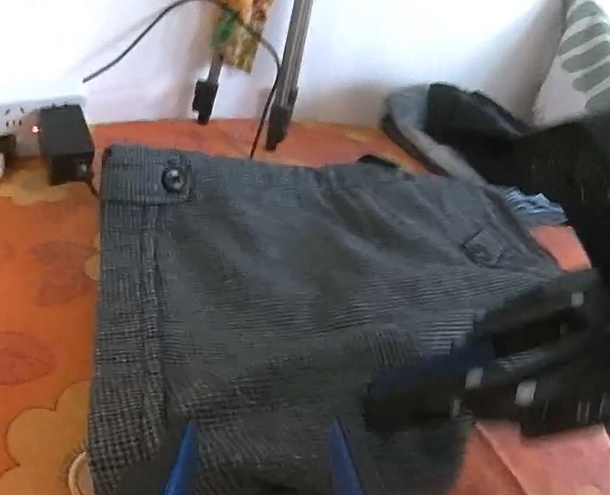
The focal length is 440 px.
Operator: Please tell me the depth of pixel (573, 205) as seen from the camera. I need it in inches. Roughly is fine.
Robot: About 6 inches
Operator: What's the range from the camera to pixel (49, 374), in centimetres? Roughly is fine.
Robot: About 19 centimetres
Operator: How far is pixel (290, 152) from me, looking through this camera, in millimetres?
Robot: About 461 millimetres
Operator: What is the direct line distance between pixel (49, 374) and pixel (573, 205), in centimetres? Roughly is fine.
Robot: About 25 centimetres
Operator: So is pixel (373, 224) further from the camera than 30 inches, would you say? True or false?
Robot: False
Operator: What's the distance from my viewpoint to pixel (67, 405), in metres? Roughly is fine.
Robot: About 0.18 metres
